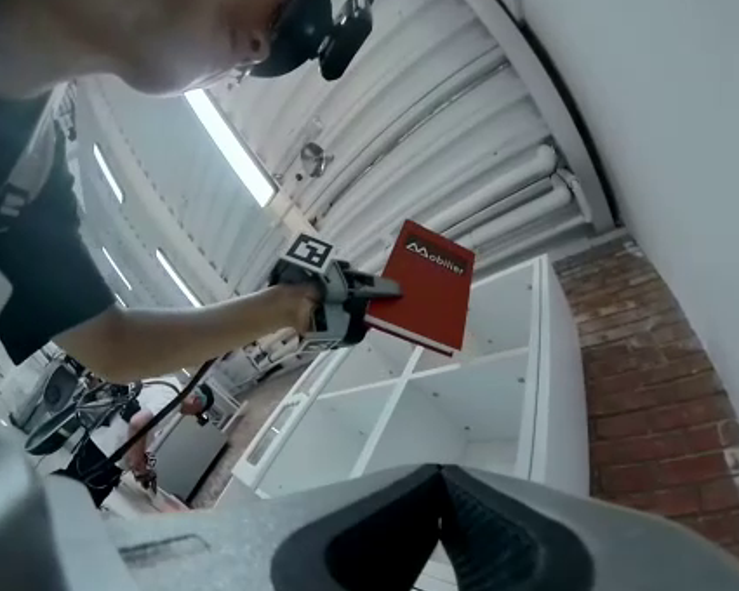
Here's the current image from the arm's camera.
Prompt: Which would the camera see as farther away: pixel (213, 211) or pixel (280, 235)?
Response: Pixel (213, 211)

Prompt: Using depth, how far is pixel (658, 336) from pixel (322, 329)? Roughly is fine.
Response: 78 cm

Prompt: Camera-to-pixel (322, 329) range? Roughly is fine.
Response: 37 cm

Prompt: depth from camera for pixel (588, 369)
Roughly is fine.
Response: 51 cm

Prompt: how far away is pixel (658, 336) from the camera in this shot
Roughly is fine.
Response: 40 cm

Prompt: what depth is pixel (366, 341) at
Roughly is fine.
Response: 105 cm

